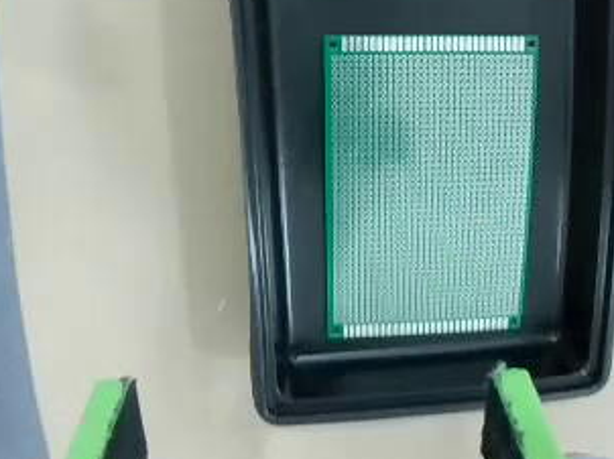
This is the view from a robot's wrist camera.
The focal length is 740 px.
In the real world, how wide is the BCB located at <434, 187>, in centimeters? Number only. 7.9
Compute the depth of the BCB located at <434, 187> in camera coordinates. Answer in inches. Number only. 10.8
